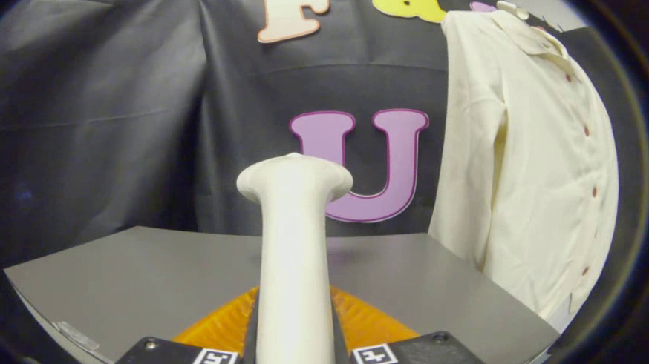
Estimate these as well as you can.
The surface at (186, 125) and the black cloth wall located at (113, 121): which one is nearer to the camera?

The black cloth wall located at (113, 121).

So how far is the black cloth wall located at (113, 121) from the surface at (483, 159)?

About 23.3 in.

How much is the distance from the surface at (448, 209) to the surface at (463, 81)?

Somewhere around 7.2 in.

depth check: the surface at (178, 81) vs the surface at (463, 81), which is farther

I'd go with the surface at (178, 81).

